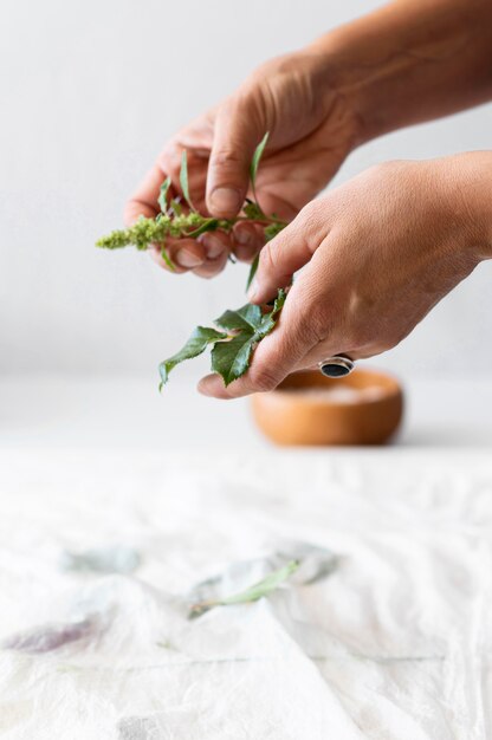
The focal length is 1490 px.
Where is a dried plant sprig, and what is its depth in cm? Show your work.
Location: (248, 592)
Opposite edges: (188, 617), (298, 566)
Size in the image = √((298 - 188)² + (617 - 566)²) = 121 px
Physical size ≈ 6.8 cm
Distance = focal length × physical size / size in the image = 1490 × 6.8 / 121 = 83.7 cm
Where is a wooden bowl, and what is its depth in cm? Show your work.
Location: (330, 409)
Opposite edges: (253, 413), (402, 404)
Size in the image = √((402 - 253)² + (413 - 404)²) = 149 px
Physical size ≈ 12.4 cm
Distance = focal length × physical size / size in the image = 1490 × 12.4 / 149 = 124.0 cm
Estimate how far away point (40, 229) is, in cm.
148.4
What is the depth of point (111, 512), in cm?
94.2
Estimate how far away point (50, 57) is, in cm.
143.0
